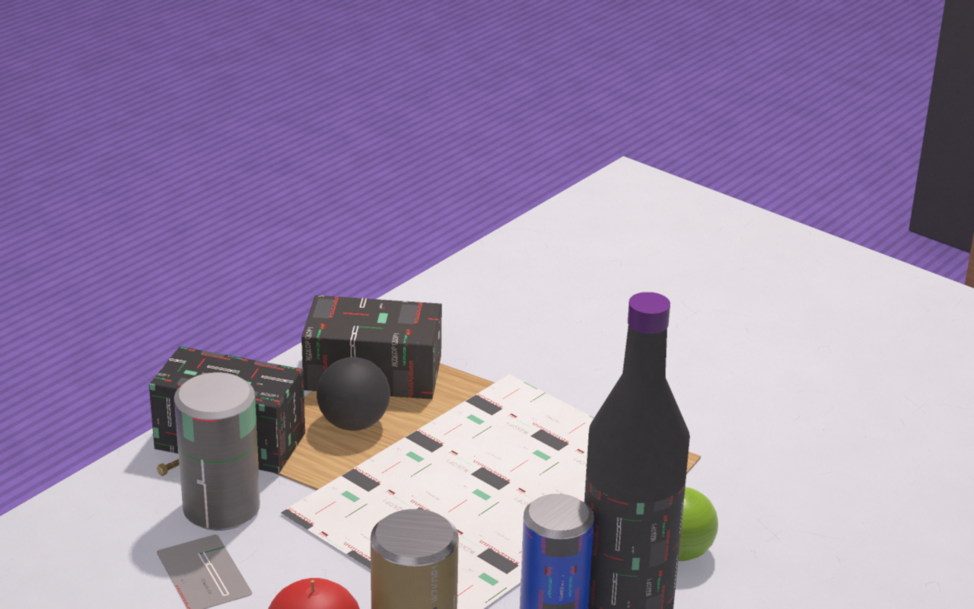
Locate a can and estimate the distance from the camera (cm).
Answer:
(218, 451), 155.8 cm

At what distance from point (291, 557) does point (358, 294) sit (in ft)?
5.76

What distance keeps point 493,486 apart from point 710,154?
2.23m

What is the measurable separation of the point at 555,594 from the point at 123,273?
206.9 cm

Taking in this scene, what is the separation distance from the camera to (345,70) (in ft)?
13.49

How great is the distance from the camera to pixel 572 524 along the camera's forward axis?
4.617 feet

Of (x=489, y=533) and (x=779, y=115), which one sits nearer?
(x=489, y=533)

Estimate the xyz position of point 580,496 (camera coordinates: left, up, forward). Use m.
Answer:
(-0.081, -0.167, 1.653)

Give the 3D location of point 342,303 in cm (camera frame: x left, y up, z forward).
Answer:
(13.7, 0.1, 180.3)

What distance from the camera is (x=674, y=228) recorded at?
6.797 feet

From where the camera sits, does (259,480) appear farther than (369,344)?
No

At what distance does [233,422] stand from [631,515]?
0.35 metres

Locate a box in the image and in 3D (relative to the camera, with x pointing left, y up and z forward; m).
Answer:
(375,340), at (0.103, -0.033, 1.748)

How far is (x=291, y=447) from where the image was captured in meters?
1.69

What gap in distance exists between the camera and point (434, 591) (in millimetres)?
1407

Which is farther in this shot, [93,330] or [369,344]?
[93,330]

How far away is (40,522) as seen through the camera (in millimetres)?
1610

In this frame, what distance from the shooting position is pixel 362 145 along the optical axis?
3805 mm

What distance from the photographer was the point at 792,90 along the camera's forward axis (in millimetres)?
4076
